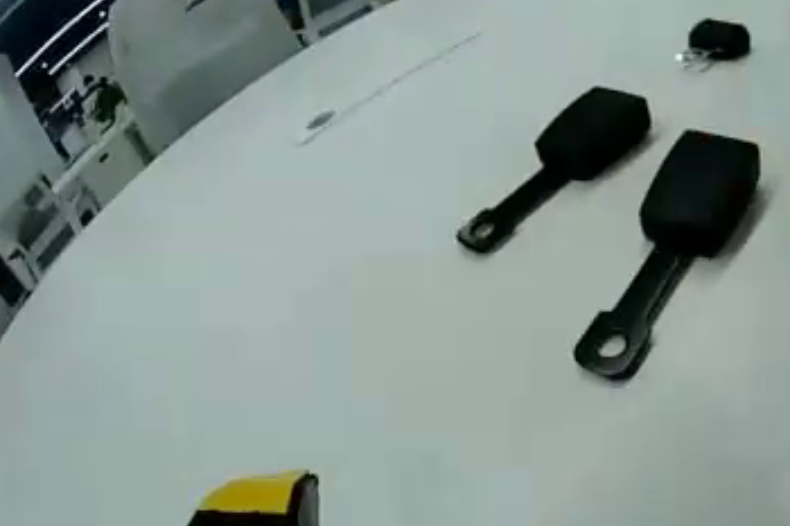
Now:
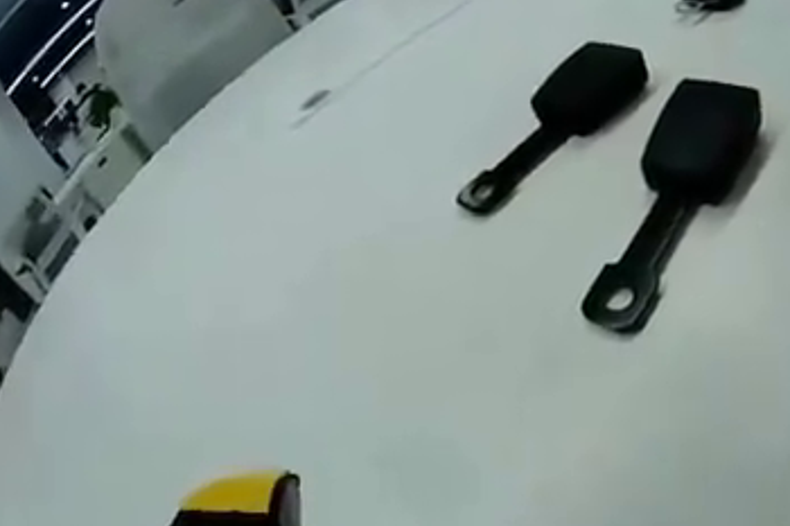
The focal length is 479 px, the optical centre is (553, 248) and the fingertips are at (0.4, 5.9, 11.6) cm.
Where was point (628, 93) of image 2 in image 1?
[630, 141]
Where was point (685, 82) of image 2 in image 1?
[687, 133]
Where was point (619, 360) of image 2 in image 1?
[610, 405]
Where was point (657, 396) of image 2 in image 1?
[645, 441]
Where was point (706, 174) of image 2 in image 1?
[703, 226]
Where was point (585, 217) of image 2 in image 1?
[582, 262]
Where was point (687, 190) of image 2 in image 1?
[683, 242]
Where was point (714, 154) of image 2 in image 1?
[712, 207]
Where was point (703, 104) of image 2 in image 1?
[703, 158]
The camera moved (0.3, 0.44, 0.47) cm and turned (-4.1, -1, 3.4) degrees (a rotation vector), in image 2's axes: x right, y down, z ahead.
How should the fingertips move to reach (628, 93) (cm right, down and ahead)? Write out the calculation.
Match in image 1: (630, 141)
Lens distortion: small
Without the rotation = (630, 141) rotated by (4.1, 1, -3.4) degrees = (633, 99)
Parallax in y = 99 - 93 = 6 px, too small to triangulate
Estimated depth ≈ 30.1 cm
Right of the camera ≈ 4.9 cm
Down from the camera ≈ -10.2 cm
From the fingertips = (right, down, depth) - fingertips = (4.9, -10.2, 30.1) - (0.4, 5.9, 11.6) = (4.5, -16.1, 18.5) cm
Between the fingers? no
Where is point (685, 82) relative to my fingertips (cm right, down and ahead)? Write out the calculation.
Match in image 1: (687, 133)
Lens distortion: small
Without the rotation = (687, 133) rotated by (4.1, 1, -3.4) degrees = (691, 87)
Parallax in x = 691 - 685 = 6 px, too small to triangulate
Estimated depth ≈ 25.6 cm
Right of the camera ≈ 7.5 cm
Down from the camera ≈ -9.6 cm
From the fingertips = (right, down, depth) - fingertips = (7.5, -9.6, 25.6) - (0.4, 5.9, 11.6) = (7.1, -15.5, 14.0) cm
Between the fingers? no
